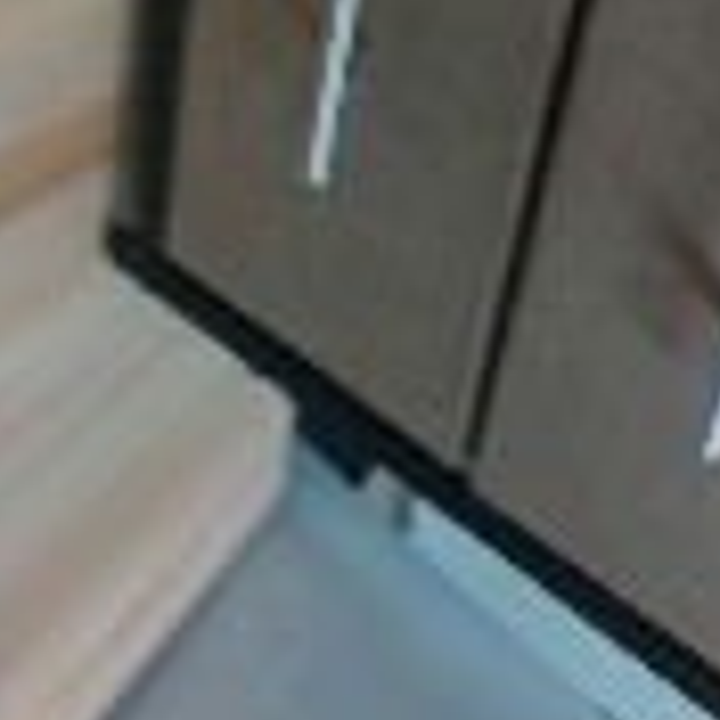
Depth comparison between the point at (208, 347) and the point at (634, 585): which is farther? point at (208, 347)
Find the depth of the point at (388, 36). [m] Round it. Digits only. 0.49
Tell me the distance between the camera and the point at (45, 372). [m] Round it. Digits only. 0.59
Ranking the point at (650, 544) and the point at (110, 462) by distance from the camera, which comes out farther? point at (110, 462)
How far off is the point at (77, 323) from whoever took this picture? [m] Round it. Digits only. 0.60
Estimate the real-world distance between the point at (388, 36) and the point at (634, 585). [m] Round it. Digits only. 0.24
